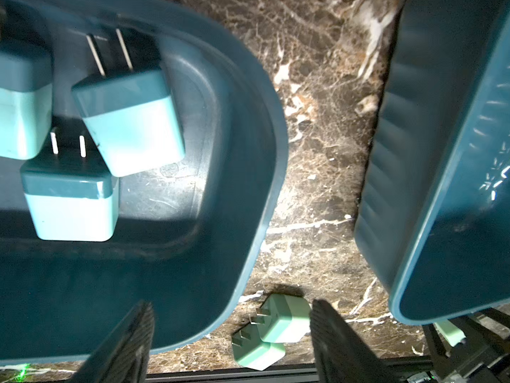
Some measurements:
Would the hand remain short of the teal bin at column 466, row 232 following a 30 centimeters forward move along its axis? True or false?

false

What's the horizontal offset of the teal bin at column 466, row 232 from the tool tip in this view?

22.7 centimeters to the right

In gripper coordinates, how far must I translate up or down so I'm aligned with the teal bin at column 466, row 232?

6.1 centimeters down

